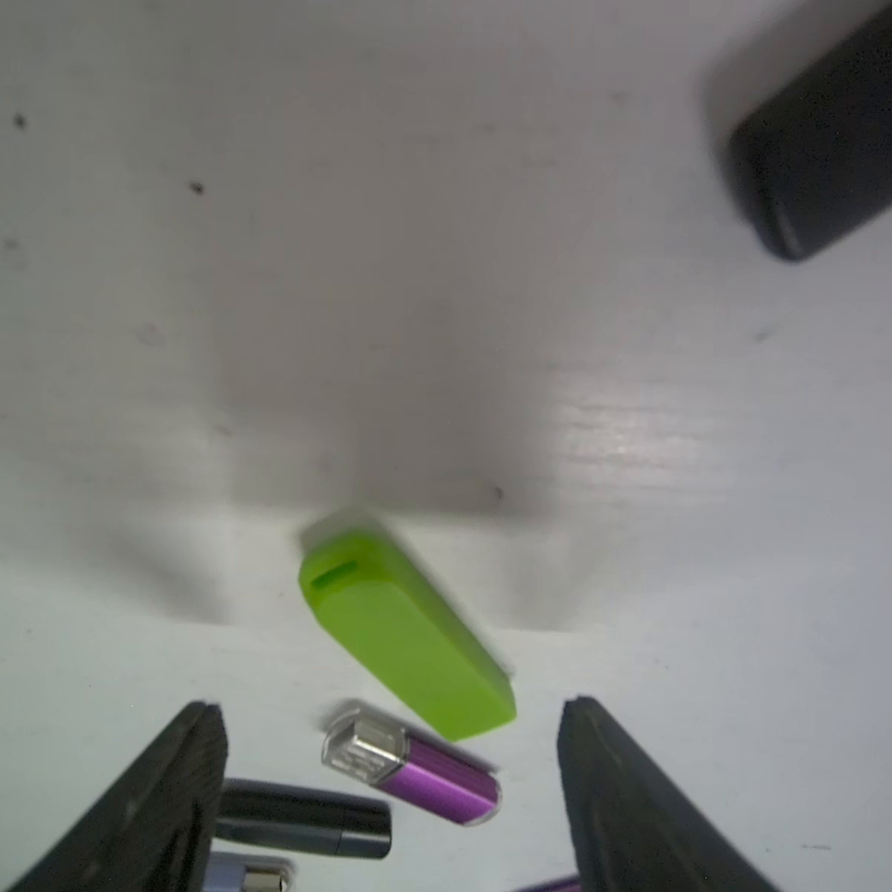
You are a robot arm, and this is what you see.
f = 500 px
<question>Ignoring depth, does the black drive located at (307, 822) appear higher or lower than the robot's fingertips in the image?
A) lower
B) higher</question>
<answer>A</answer>
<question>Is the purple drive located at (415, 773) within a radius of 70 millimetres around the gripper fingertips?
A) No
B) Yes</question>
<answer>B</answer>
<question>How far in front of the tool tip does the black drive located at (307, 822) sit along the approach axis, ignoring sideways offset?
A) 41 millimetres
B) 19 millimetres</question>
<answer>B</answer>
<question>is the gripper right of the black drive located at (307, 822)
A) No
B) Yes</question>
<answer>B</answer>
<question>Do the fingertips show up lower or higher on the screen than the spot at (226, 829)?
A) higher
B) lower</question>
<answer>A</answer>
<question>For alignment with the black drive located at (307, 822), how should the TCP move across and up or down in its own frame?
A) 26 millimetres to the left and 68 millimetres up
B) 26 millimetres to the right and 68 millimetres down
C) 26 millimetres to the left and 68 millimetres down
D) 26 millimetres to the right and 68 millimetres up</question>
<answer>C</answer>
